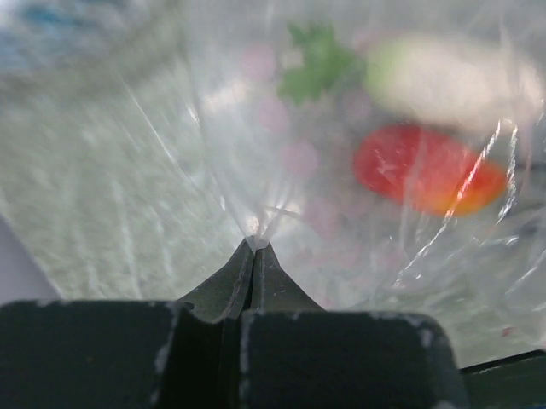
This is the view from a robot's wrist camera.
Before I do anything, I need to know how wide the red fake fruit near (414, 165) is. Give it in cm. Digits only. 6.3
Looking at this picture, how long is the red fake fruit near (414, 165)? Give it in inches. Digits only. 4.6
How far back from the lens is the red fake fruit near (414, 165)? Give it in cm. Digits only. 26.8
